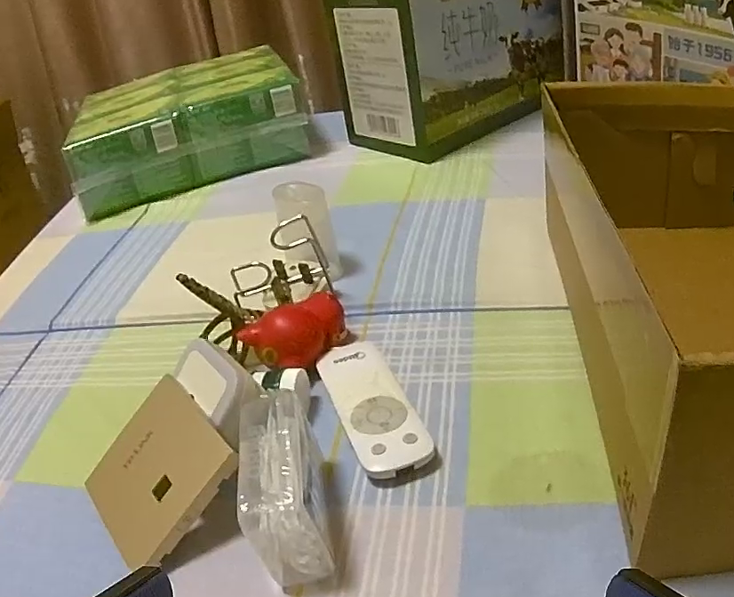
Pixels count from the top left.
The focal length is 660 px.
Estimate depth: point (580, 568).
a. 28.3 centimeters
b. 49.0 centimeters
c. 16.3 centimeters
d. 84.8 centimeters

a. 28.3 centimeters

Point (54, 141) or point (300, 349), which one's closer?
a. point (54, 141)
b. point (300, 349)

b. point (300, 349)

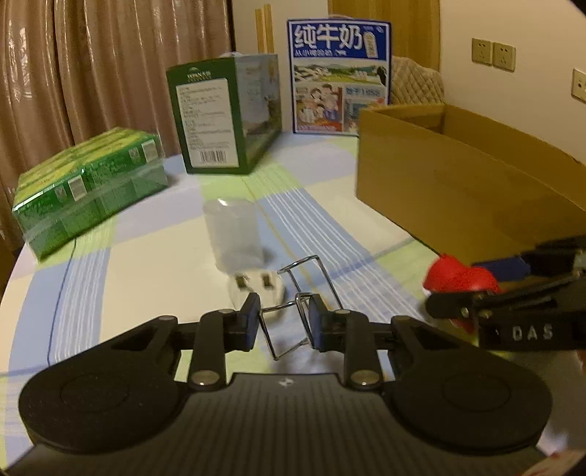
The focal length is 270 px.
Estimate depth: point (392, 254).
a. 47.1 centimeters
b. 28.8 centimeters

b. 28.8 centimeters

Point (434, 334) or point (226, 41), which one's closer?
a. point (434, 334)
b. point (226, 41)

a. point (434, 334)

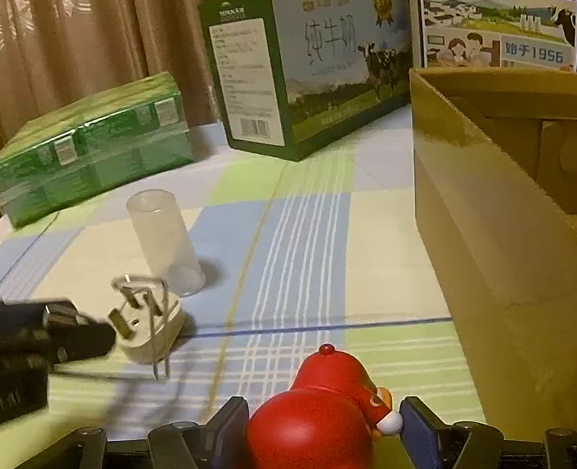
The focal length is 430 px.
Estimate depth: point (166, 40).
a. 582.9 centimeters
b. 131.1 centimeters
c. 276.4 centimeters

b. 131.1 centimeters

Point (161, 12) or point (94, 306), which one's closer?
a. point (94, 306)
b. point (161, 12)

a. point (94, 306)

